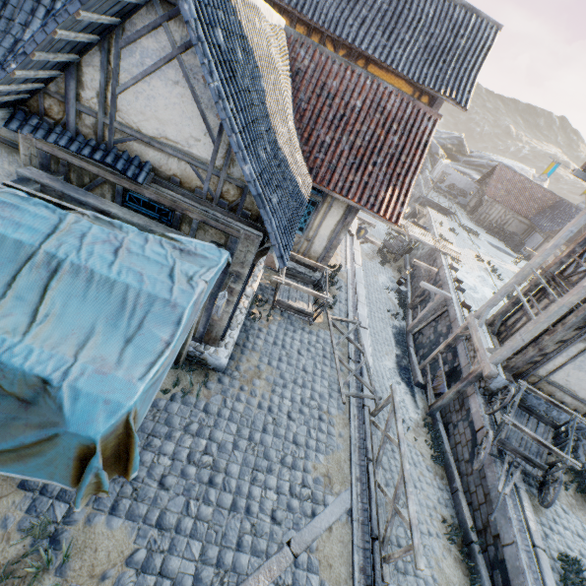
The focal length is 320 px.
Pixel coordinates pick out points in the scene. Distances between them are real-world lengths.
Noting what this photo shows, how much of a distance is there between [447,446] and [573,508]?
3389 mm

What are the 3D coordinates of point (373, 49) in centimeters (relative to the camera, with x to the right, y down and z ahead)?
(302, -906, 1178)

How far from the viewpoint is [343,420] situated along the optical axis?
763 centimetres

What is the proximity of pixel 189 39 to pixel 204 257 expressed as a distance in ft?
9.45

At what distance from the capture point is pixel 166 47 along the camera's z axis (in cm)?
434

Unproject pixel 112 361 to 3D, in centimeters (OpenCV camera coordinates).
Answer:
(-178, 69, 316)

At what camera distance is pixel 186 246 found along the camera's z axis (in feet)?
16.3

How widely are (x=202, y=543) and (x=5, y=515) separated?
266 cm

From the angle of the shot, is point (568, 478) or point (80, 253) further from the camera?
point (568, 478)

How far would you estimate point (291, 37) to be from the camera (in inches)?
371

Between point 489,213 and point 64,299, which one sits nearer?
point 64,299

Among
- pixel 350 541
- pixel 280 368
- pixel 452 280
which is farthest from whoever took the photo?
pixel 452 280

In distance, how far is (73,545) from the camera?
419cm

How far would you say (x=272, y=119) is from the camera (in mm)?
6538

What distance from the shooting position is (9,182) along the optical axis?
4.48 m

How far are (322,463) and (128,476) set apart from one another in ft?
13.7

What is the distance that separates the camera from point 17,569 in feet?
13.0

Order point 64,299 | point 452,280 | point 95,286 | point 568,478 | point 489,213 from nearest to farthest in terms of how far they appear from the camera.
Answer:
1. point 64,299
2. point 95,286
3. point 568,478
4. point 452,280
5. point 489,213

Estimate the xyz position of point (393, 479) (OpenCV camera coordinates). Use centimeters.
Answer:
(292, 541, 904)

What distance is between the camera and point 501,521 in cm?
753

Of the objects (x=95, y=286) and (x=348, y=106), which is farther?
(x=348, y=106)

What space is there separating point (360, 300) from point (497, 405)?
17.9 ft

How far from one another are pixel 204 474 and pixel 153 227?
4322mm
